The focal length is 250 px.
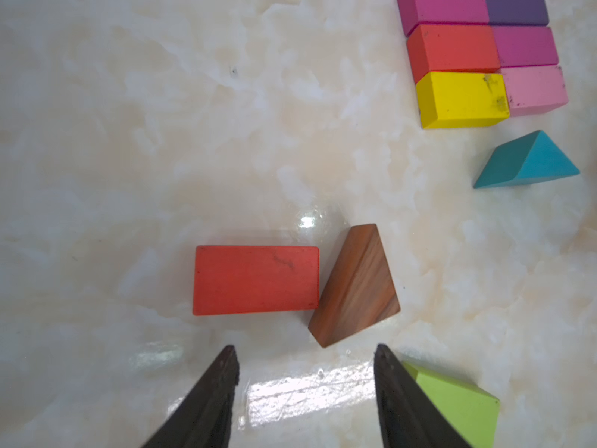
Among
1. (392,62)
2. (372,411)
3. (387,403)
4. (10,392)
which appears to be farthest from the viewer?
(392,62)

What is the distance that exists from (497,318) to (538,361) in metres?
0.04

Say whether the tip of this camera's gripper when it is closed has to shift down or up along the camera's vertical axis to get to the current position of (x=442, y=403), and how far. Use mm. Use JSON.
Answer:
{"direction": "down", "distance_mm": 44}

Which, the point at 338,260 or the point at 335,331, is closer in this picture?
the point at 335,331

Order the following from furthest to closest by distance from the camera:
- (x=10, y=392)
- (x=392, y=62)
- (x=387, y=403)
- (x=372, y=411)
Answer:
(x=392, y=62) > (x=372, y=411) > (x=10, y=392) > (x=387, y=403)

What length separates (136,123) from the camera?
0.13m

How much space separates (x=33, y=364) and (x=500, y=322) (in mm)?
257

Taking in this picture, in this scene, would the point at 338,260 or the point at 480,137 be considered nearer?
the point at 338,260

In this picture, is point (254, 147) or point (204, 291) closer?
point (204, 291)

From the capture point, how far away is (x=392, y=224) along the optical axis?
0.509 feet

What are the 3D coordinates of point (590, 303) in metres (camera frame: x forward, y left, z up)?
(0.186, -0.225, -0.057)

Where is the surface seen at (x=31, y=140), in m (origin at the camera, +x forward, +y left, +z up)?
(0.120, 0.123, 0.036)

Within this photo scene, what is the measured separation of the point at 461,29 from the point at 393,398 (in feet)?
0.67

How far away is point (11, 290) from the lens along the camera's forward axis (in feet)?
0.38

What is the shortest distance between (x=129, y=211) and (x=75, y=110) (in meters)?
0.05

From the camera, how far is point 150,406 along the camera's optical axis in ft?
0.40

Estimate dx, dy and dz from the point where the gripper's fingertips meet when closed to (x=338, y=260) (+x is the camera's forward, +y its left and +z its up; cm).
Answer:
(4.4, -1.9, 3.0)

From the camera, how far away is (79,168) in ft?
0.40

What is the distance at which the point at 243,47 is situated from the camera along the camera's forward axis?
14.4 centimetres

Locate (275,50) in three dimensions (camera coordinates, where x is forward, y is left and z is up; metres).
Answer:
(0.148, 0.013, 0.097)

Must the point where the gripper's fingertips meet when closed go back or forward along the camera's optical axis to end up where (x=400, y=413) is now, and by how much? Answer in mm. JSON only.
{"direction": "back", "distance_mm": 26}

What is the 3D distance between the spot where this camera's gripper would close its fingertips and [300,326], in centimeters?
4.3

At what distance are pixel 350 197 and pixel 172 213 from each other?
0.10m

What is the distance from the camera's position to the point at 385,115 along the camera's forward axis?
0.16m

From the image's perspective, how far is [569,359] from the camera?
0.582 ft

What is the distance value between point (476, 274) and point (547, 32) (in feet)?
0.59

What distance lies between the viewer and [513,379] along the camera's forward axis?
16.6 centimetres
